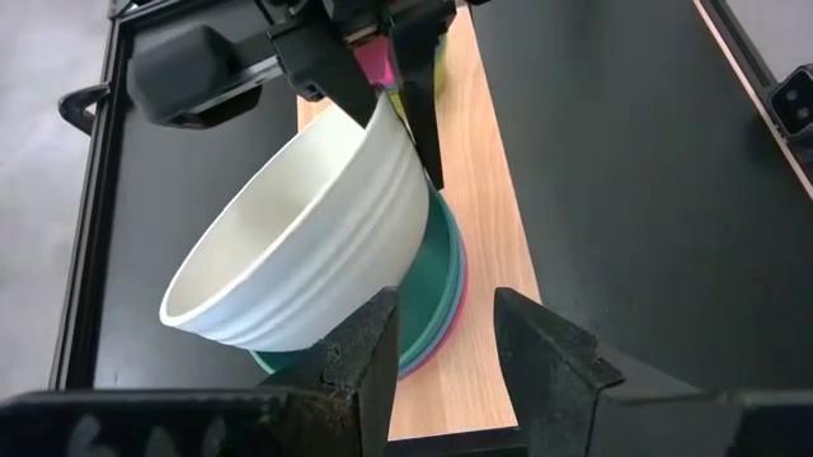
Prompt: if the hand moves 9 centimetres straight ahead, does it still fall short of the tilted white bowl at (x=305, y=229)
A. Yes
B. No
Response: B

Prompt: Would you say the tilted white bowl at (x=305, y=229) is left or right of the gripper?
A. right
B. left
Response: B

